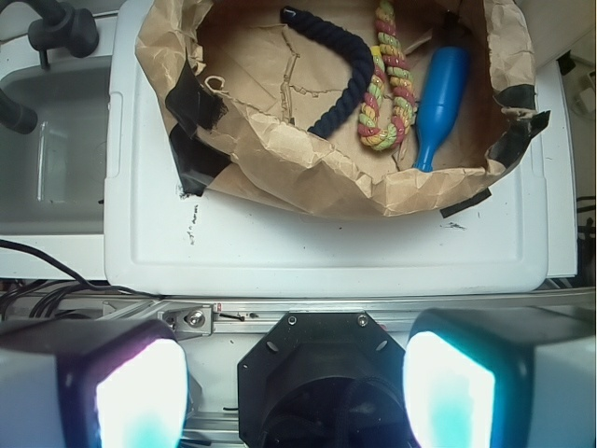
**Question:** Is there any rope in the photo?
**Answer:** Yes, there is rope in the photo.

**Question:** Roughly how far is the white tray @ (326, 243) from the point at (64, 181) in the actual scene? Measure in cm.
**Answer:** About 26.1 centimeters.

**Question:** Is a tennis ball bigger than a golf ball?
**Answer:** Yes, a tennis ball is bigger than a golf ball.

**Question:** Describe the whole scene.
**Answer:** An open brown paper container with black tape on it sits on a white surface, holding two pieces of rope and a blue bottle-shaped object. A grey sink is on the left, with dark cables below it. Along the bottom edge are black gripper parts and two glowing lights.

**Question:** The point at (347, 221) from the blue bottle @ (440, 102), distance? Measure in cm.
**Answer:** About 12.7 centimeters.

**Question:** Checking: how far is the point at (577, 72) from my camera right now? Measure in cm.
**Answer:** About 27.8 centimeters.

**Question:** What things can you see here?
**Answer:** A brown paper bag, a dark rope, a multicoloured rope, a blue bottle-shaped object, a white surface, a sink and cables.

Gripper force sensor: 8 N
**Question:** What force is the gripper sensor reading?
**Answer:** 8 N

